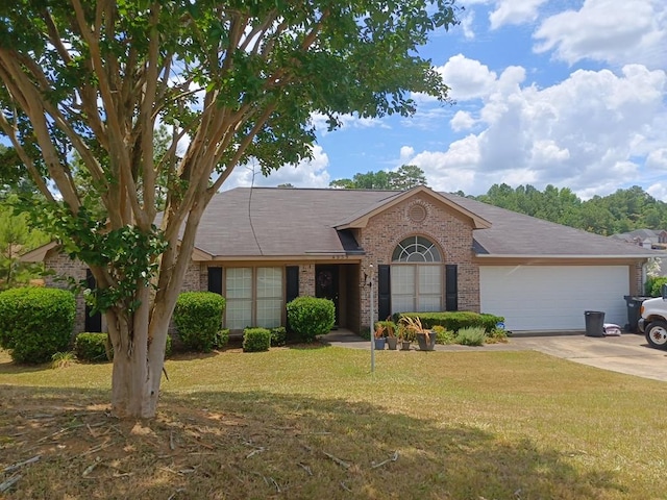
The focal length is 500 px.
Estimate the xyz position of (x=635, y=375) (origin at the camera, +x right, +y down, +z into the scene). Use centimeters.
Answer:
(650, 271, 1073)

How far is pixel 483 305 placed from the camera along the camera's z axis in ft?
55.3

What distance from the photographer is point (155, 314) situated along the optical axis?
202 inches

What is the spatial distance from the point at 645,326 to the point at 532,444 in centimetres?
1144

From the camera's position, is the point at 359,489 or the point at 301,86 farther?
the point at 301,86

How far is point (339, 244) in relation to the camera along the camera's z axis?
1611 centimetres

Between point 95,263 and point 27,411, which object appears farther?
point 27,411

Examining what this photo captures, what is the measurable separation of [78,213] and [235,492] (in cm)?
270

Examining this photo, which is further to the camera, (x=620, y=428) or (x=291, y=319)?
(x=291, y=319)

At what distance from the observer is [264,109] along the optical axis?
19.4ft

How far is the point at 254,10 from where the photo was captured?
3.98 meters

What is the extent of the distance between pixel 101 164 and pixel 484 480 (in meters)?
5.81

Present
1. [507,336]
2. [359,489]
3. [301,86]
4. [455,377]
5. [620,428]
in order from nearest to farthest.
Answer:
[359,489] < [301,86] < [620,428] < [455,377] < [507,336]

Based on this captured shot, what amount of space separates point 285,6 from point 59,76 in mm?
2353

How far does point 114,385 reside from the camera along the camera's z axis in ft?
16.4

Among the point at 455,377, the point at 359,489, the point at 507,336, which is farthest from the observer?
the point at 507,336

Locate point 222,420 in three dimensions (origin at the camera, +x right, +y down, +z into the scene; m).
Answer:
(-1.24, 1.90, 5.57)

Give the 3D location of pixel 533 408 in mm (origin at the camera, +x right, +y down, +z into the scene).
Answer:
(2971, 2366, 7414)

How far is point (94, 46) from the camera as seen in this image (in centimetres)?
443

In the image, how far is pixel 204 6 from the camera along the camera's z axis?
4395mm

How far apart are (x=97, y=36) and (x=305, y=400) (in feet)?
17.3

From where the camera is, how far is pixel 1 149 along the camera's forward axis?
9.36 meters

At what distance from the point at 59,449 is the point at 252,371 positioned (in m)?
7.17
